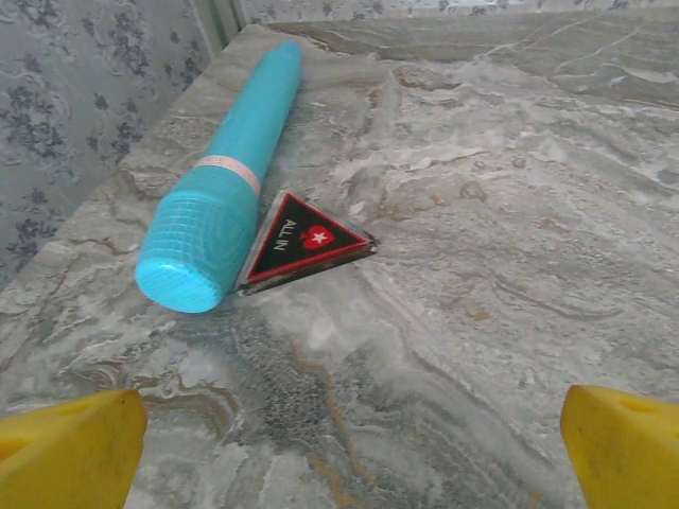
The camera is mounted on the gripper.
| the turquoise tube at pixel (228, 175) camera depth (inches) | 8 |
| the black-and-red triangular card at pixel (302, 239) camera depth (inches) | 8 |
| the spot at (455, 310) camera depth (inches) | 7 |
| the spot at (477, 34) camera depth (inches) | 13 |
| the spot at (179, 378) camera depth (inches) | 7 |
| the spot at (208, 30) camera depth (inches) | 17 |
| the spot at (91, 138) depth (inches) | 13 |
